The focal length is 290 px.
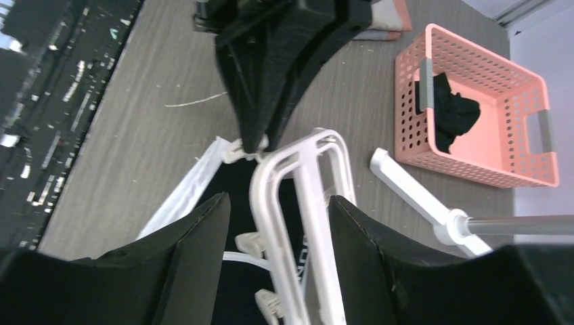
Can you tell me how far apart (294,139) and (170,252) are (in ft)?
1.087

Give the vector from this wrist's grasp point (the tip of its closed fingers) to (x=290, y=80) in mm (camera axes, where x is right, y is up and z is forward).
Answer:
(7, 74, 41)

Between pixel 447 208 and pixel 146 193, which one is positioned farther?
pixel 447 208

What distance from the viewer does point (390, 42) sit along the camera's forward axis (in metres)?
0.513

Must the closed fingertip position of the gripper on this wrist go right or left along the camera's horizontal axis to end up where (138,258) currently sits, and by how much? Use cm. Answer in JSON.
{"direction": "left", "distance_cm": 3.1}

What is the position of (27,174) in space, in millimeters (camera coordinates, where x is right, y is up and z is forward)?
(-246, -8, 278)

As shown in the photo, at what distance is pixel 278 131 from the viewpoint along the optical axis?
0.709 ft

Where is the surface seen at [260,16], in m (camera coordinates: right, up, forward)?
(-0.013, 0.082, 0.160)

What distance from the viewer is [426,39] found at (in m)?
0.425

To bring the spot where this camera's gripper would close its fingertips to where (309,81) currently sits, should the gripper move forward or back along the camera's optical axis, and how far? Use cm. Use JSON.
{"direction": "forward", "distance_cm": 4.7}

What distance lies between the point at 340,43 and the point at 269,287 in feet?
0.911

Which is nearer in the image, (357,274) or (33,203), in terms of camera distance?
(357,274)

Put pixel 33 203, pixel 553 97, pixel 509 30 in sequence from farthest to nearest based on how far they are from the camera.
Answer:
1. pixel 509 30
2. pixel 553 97
3. pixel 33 203

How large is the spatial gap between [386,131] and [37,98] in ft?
1.474

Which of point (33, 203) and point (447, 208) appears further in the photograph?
point (447, 208)

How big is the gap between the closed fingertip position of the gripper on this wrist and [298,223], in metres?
0.226

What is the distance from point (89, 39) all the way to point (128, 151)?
0.134 meters

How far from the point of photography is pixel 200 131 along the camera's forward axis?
35.3 centimetres

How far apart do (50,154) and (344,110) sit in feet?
1.207

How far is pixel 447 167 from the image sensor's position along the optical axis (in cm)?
44.6

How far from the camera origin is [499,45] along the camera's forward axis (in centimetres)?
65.4

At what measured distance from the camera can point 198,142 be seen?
35.0 cm

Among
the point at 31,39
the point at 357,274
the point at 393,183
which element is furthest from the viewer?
the point at 393,183

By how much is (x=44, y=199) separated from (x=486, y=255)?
1.159 ft

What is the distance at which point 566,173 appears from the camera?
20.55 inches

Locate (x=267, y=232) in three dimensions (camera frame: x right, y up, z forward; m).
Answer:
(-0.012, -0.047, 0.208)

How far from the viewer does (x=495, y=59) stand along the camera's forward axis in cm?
49.1
